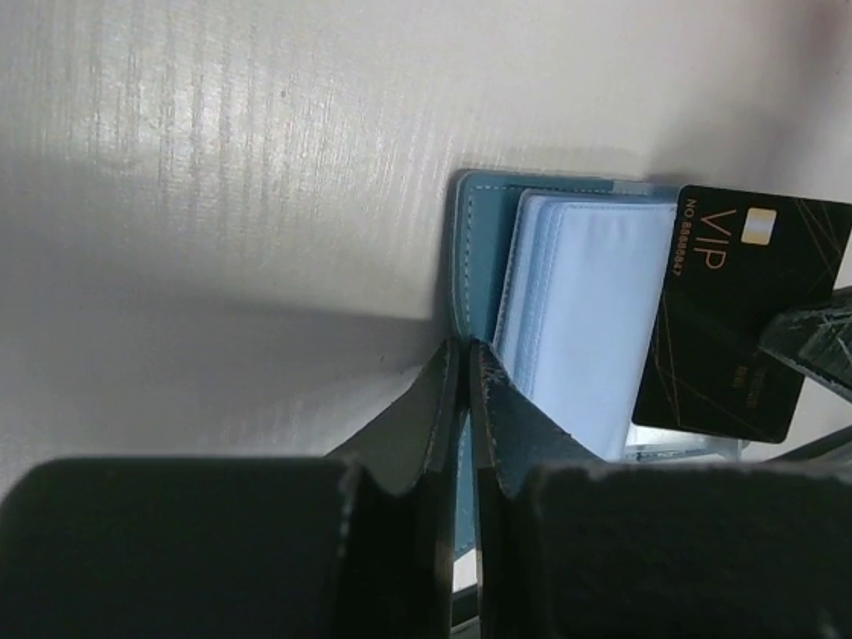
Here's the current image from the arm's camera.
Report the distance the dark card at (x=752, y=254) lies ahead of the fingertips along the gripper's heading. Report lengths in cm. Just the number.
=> 4.1
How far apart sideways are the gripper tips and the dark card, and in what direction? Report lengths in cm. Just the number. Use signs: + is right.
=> 9.3
